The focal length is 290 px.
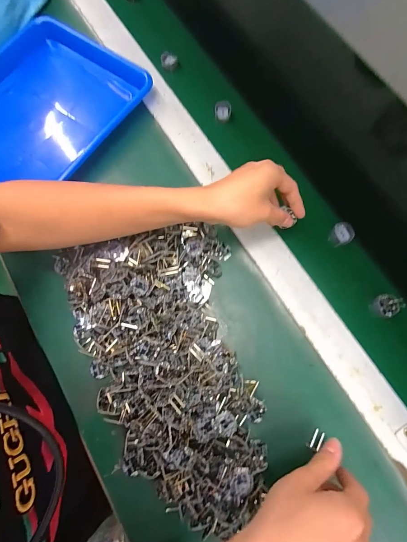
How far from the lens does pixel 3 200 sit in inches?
11.84

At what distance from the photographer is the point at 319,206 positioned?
432 millimetres

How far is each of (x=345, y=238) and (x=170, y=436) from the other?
341mm

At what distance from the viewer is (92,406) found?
37.2 cm

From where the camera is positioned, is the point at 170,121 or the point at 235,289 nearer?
the point at 235,289

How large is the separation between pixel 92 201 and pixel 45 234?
0.061m

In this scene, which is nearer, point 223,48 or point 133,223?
point 133,223

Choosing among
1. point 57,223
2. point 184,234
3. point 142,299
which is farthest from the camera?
point 184,234

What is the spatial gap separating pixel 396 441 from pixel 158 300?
32.3cm

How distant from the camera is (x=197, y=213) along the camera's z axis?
0.327 m

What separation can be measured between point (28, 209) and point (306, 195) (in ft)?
1.207

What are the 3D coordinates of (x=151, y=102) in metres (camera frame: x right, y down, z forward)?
(-0.084, -0.273, 0.479)

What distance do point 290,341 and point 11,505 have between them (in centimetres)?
30.9

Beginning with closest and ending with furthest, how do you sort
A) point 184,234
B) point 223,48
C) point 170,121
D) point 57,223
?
point 57,223
point 184,234
point 170,121
point 223,48

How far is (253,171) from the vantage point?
32.7 cm

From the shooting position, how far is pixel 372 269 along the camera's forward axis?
0.399m

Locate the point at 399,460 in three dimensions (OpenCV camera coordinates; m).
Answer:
(0.225, 0.219, 0.338)

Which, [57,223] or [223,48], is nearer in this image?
[57,223]

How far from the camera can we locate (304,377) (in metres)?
0.362

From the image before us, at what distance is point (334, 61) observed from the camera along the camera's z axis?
31.49 inches

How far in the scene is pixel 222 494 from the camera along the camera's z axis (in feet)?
1.060

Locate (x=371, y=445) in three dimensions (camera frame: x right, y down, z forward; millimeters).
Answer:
(197, 205, 345)

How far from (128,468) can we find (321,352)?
0.264 meters
